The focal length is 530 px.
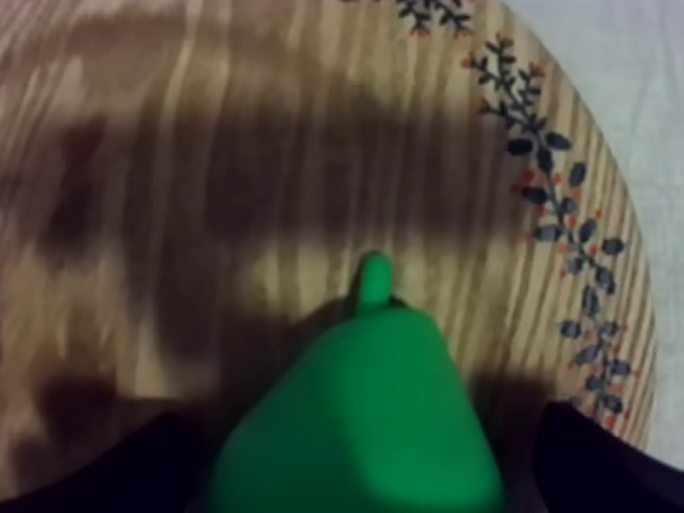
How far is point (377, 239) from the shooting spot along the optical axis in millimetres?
142

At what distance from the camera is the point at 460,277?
143 mm

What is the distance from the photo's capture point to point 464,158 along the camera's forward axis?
0.142 metres

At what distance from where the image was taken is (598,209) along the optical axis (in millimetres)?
141

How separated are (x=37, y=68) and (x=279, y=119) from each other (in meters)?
0.078

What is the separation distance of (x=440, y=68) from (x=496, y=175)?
34 millimetres

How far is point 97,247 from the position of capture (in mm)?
138

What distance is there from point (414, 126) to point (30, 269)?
11.8 centimetres

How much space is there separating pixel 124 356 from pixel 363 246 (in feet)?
0.243

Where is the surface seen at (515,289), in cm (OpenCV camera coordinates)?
(4.9, 0.9, 14.2)

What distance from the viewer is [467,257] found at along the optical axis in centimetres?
14.2

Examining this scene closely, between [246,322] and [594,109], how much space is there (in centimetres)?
12.6

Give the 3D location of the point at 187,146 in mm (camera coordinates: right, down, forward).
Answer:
(-43, -30, 139)

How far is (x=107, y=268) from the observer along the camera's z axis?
5.42 inches

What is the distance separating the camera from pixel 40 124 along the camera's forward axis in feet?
0.442

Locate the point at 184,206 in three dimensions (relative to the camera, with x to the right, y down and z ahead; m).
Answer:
(-0.043, -0.014, 0.140)

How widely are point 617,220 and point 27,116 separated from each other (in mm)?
179

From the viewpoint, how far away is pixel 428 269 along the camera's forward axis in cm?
14.3
